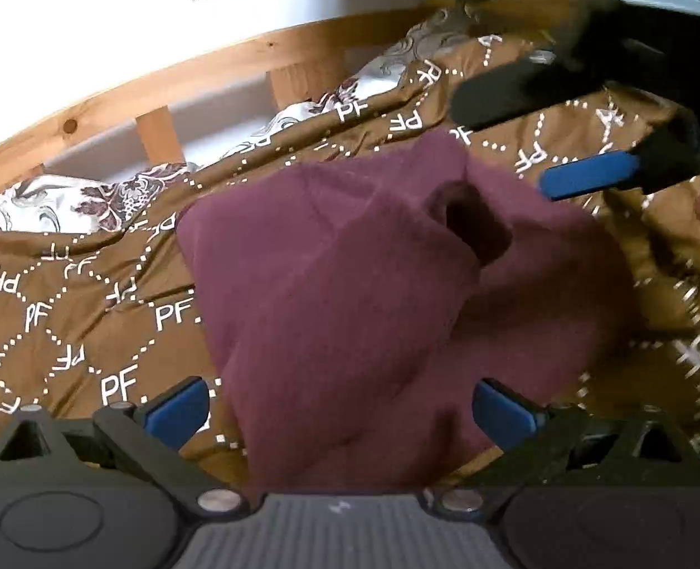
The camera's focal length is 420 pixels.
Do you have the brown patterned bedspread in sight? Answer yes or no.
Yes
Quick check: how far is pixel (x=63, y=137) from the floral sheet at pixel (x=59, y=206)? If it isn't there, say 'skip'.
Approx. 89 millimeters
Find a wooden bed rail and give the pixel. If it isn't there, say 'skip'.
(x=115, y=111)
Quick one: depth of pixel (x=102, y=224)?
Approx. 404 millimeters
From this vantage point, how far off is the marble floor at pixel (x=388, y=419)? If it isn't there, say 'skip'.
skip
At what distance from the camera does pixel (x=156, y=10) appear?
Approx. 427 millimeters
